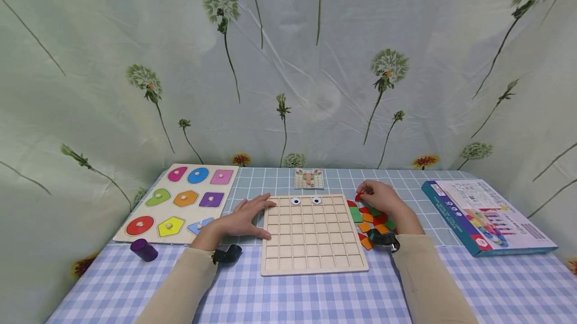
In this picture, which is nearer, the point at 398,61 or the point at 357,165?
the point at 398,61

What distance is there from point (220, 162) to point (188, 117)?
0.655ft

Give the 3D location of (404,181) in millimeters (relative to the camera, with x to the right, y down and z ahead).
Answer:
(348, 68, 648)

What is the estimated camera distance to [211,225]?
1.426 ft

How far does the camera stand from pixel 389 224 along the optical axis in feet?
1.706

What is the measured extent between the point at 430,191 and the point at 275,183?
440 millimetres

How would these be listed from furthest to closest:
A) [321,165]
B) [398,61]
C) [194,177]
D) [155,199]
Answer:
[321,165] > [194,177] > [155,199] > [398,61]

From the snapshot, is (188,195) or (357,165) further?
(357,165)

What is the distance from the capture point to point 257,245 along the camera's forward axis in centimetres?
48.5

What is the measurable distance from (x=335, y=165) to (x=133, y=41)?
0.645 meters

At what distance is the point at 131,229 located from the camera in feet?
1.659

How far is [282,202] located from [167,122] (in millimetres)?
425

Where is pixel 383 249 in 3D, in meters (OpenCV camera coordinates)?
(0.208, 0.218, 0.476)

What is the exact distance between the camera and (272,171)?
2.269 feet

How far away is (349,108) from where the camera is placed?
58.7cm

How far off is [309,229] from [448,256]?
0.311m

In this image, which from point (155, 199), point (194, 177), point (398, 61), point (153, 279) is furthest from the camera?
point (194, 177)

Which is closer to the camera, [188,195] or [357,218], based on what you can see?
[357,218]

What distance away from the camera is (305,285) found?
41.7 centimetres

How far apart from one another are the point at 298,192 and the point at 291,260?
21.2 cm

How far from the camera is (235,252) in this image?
1.494 ft

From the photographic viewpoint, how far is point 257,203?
0.537 meters

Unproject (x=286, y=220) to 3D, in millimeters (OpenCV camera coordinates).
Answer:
(-12, 162, 531)
